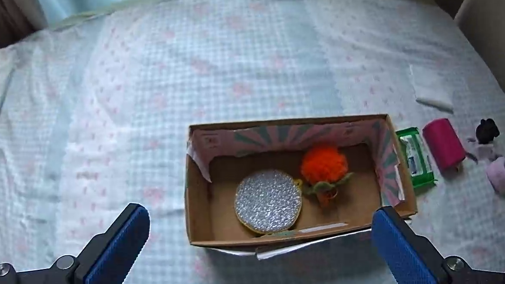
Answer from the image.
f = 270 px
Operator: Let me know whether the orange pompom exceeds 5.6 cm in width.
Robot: Yes
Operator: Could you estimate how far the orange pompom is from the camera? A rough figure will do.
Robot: Looks like 40 cm.
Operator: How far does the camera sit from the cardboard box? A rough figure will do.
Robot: 45 cm or so.
